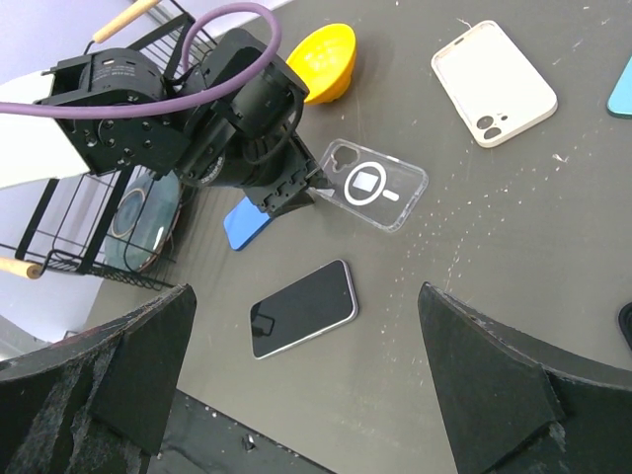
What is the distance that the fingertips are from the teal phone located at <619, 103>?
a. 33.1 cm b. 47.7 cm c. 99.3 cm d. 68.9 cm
a. 33.1 cm
